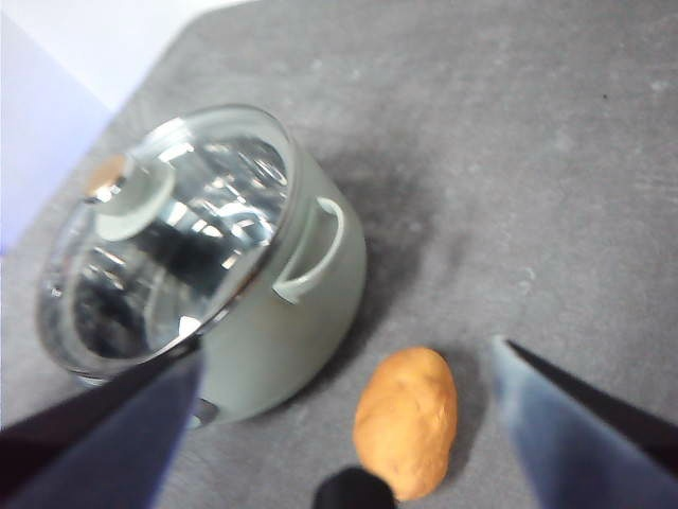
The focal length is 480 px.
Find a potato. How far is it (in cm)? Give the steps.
Pixel: (408, 421)
Opposite edges: (355, 409), (455, 434)
Apparent size = sqrt((455 - 355)^2 + (434 - 409)^2) = 103 px
Real size: about 6.5 cm
Depth = focal length * real size / apparent size = 480 * 6.5 / 103 = 30.3 cm
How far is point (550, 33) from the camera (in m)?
0.48
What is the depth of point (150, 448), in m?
0.10
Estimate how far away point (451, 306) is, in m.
0.38
